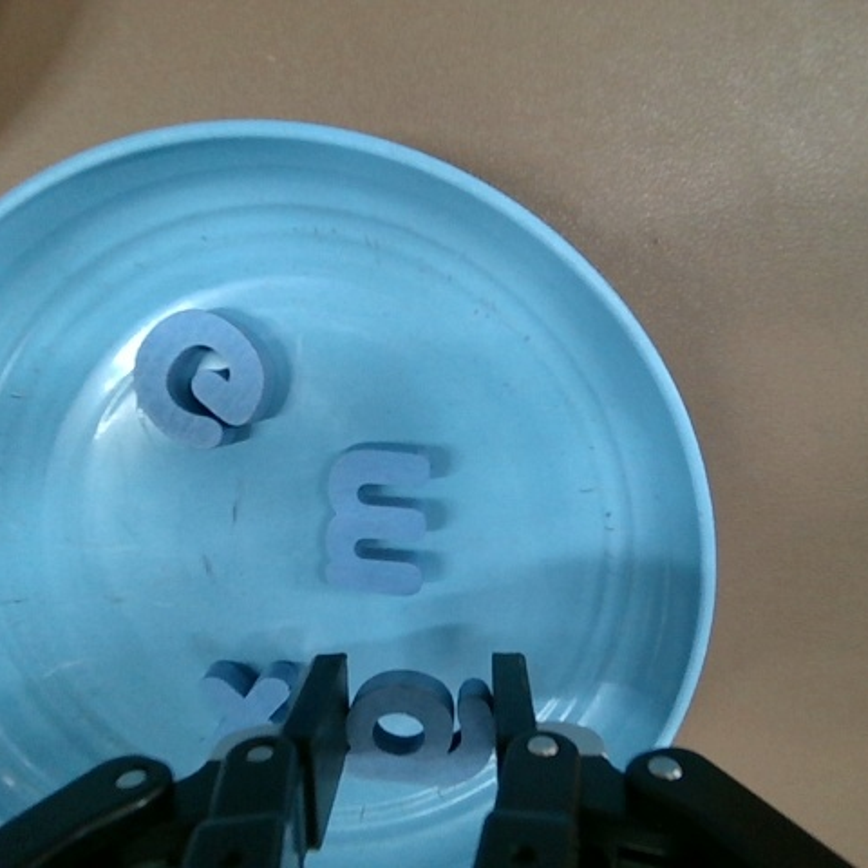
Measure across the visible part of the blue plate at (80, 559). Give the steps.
Actual size ~ 13.0 cm
Opposite edges: (252, 121), (303, 659)
Apparent size = sqrt((303 - 252)**2 + (659 - 121)**2) = 540 px
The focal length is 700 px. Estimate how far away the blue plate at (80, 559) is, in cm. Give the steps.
Distance from the camera = focal length * actual size / apparent size = 700 * 13.0 / 540 = 16.9 cm
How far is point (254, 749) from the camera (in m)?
0.12
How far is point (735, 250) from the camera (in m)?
0.16
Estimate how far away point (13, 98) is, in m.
0.16
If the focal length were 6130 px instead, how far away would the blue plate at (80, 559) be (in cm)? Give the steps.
Distance from the camera = focal length * actual size / apparent size = 6130 * 13.0 / 540 = 147.6 cm
